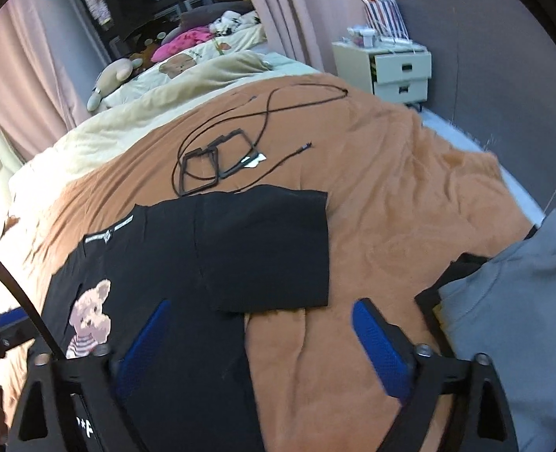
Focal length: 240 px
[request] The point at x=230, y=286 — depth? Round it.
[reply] Maybe 12 inches.
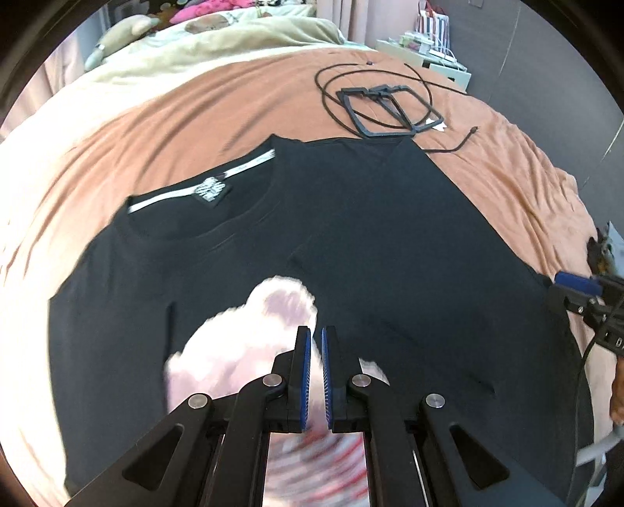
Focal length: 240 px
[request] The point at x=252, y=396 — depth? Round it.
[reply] Maybe 3 inches.
